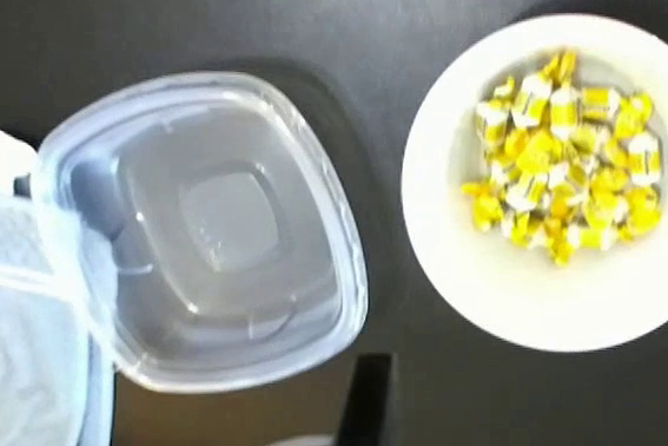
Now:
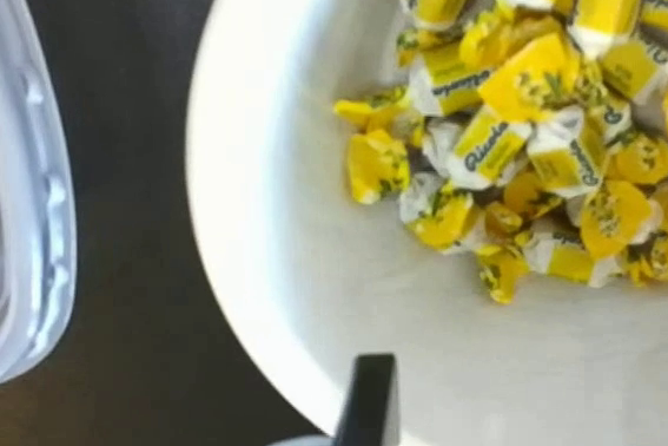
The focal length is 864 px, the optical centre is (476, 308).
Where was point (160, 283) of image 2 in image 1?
[401, 302]
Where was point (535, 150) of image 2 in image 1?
[551, 185]
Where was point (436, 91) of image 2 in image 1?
[504, 171]
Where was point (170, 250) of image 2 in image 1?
[403, 284]
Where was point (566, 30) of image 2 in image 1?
[549, 130]
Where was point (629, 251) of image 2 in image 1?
[616, 225]
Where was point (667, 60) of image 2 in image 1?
[602, 130]
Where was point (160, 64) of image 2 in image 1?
[385, 193]
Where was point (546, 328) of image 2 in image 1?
[586, 273]
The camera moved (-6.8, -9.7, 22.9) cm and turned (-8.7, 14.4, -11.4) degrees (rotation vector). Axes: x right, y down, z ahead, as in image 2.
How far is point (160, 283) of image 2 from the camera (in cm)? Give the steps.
Same point in image 1: (401, 302)
Lens distortion: small
Corrected for the turn = (401, 302) rotated by (8.7, -14.4, 11.4) degrees = (187, 127)
Parallax in y = 127 - 283 = -156 px
Pixels from centre = 127 - 308 = -181 px
Depth = (focal length * move down - pixels from centre * move ahead) / parallax = (864 * (-9.7) - (-181) * 22.9) / (-156) = (-8380.8 - (-4144.9)) / (-156) = -4235.9 / (-156) = 27.2 cm
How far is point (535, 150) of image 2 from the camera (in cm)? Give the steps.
Same point in image 1: (551, 185)
Lens distortion: small
Corrected for the turn = (551, 185) rotated by (8.7, -14.4, 11.4) degrees = (370, 42)
Parallax in x = 370 - 535 = -165 px
Pixels from centre = 370 - 476 = -106 px
Depth = (focal length * move right - pixels from centre * move ahead) / parallax = (864 * (-6.8) - (-106) * 22.9) / (-165) = (-5875.2 - (-2427.4)) / (-165) = -3447.8 / (-165) = 20.9 cm
